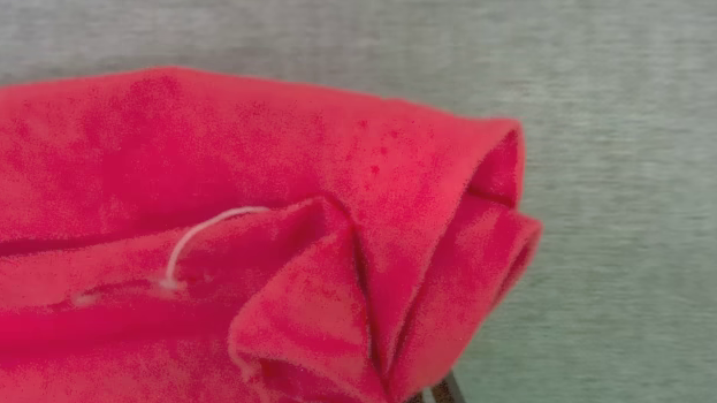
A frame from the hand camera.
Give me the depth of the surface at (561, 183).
11.9cm
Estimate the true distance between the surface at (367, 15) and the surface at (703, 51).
7.1cm
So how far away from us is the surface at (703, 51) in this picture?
12.0cm
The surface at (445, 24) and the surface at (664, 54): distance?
4.6cm
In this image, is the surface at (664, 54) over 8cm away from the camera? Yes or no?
yes
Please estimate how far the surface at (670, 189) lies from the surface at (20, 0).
14.5cm
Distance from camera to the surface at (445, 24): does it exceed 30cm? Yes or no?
no
